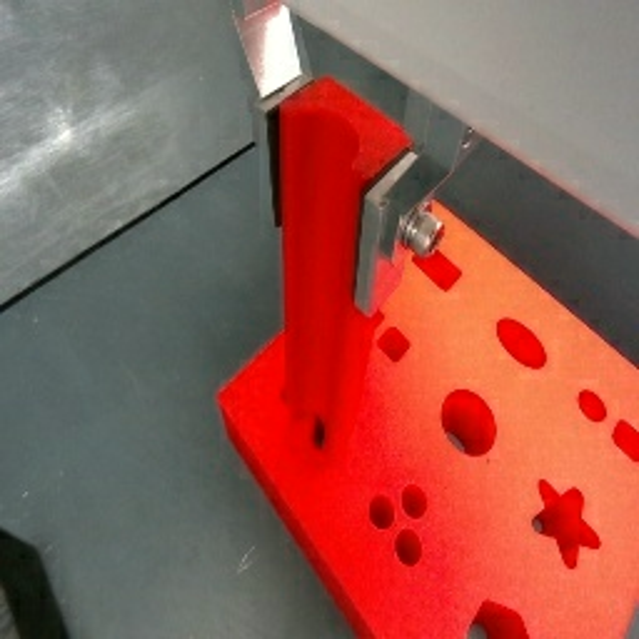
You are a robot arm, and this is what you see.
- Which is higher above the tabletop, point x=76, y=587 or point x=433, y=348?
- point x=433, y=348
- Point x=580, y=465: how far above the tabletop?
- around 50 millimetres
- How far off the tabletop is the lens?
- around 281 millimetres
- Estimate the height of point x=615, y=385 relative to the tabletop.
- around 50 millimetres
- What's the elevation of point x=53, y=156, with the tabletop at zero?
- around 54 millimetres
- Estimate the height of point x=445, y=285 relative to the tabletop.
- around 47 millimetres
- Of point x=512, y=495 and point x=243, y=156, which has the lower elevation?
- point x=243, y=156
